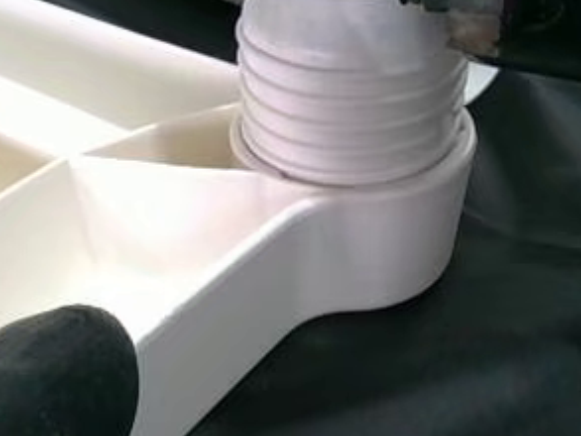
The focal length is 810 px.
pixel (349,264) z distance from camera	17.3 centimetres
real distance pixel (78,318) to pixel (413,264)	9.8 centimetres
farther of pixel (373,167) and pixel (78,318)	pixel (373,167)
